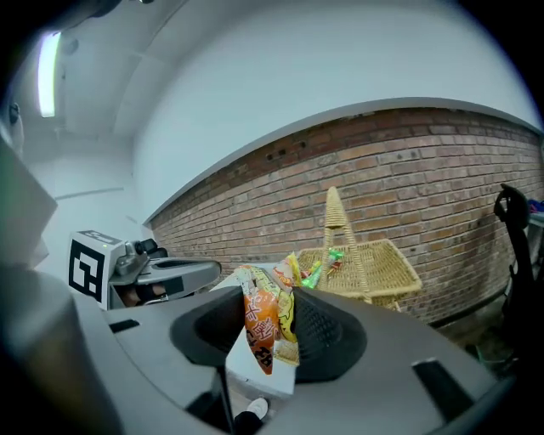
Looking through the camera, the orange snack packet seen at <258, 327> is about 8.0 centimeters away.
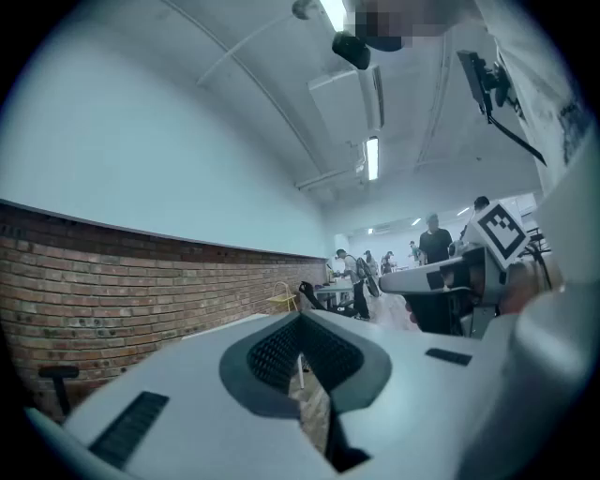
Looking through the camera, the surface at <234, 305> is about 117.9 centimeters away.
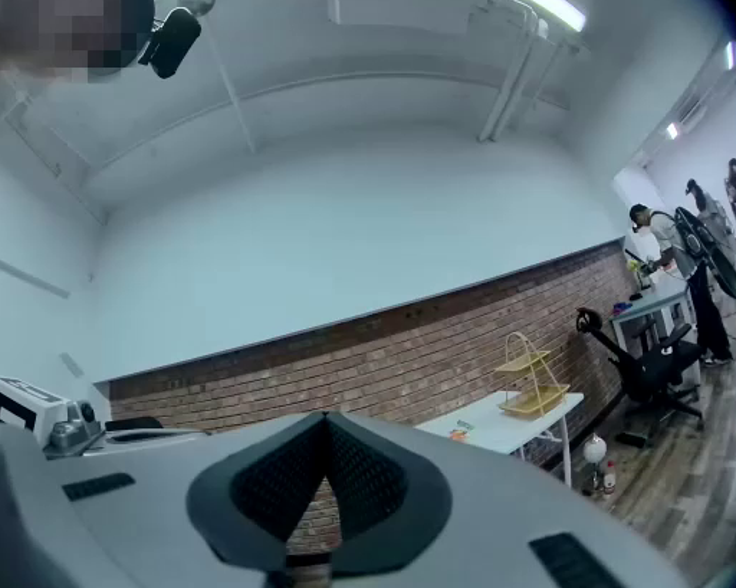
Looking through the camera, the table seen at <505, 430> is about 71.1 centimeters away.
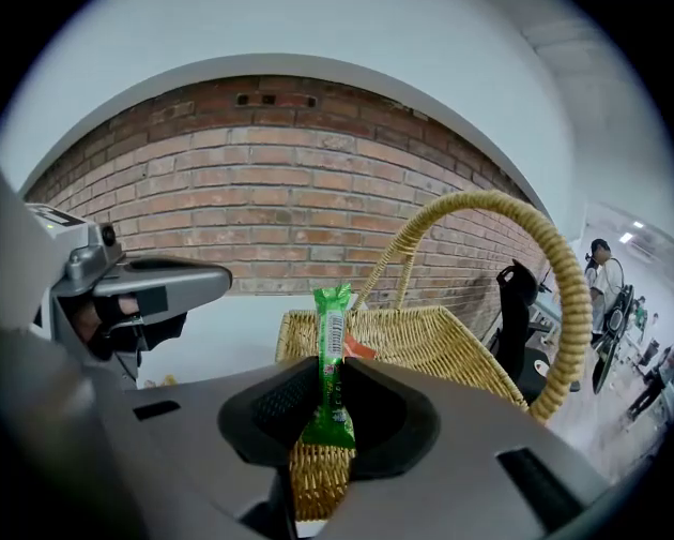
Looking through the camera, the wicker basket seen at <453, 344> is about 15.0 centimeters away.
